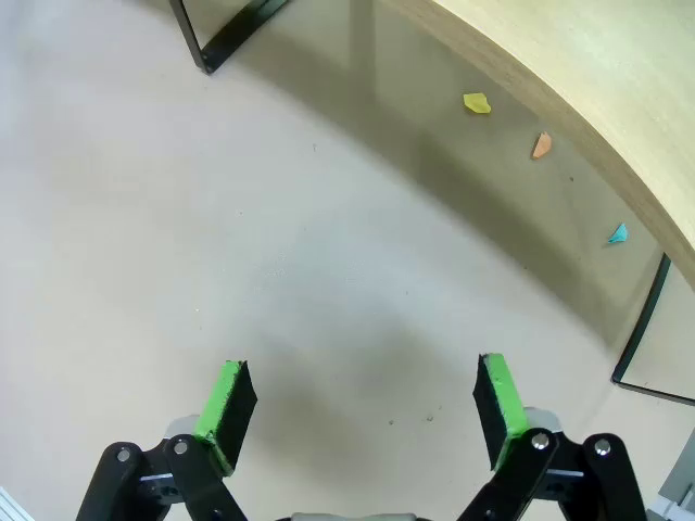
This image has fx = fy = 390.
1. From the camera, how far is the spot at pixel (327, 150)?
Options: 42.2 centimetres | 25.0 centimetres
25.0 centimetres
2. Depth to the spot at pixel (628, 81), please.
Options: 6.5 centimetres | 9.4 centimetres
9.4 centimetres
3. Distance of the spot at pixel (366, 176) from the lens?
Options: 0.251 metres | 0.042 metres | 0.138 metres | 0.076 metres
0.251 metres
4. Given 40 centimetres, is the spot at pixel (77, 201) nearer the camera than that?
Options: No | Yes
Yes
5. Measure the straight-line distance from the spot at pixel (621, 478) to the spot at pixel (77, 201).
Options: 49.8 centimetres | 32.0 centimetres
32.0 centimetres
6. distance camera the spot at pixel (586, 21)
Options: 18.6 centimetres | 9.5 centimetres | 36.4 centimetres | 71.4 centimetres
9.5 centimetres
